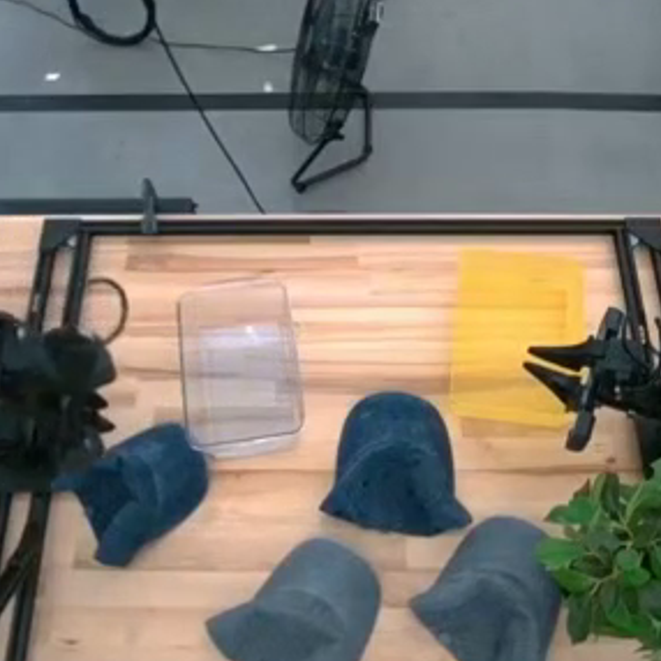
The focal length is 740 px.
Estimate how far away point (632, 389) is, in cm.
81.9
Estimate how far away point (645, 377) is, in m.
0.87
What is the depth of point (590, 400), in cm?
88.7
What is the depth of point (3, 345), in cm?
72.8
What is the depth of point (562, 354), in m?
0.91
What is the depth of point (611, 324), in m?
0.90
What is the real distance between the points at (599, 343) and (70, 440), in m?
0.63
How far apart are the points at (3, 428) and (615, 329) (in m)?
0.76
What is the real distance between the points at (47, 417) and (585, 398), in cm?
62.8
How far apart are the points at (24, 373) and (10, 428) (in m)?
0.22
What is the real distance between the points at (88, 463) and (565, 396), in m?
0.57
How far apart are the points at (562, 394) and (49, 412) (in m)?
0.60
